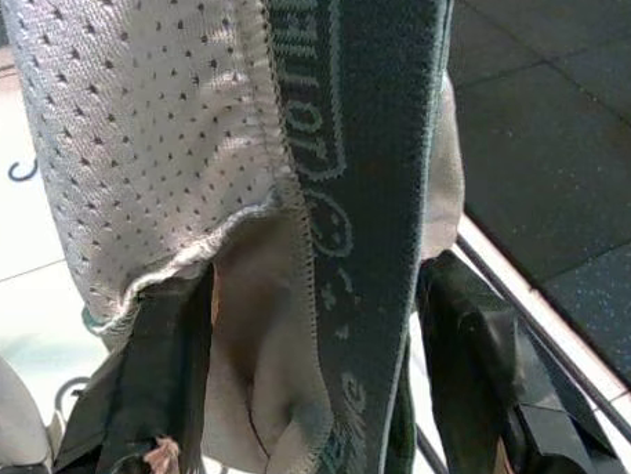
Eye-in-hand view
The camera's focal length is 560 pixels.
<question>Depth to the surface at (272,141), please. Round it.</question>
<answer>around 8 cm</answer>
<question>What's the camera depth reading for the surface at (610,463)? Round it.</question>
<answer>around 7 cm</answer>
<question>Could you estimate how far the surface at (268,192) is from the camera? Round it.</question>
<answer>around 9 cm</answer>
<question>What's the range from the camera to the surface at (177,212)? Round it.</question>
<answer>around 9 cm</answer>
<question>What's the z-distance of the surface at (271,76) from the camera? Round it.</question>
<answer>around 8 cm</answer>
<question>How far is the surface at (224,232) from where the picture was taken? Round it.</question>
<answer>around 9 cm</answer>
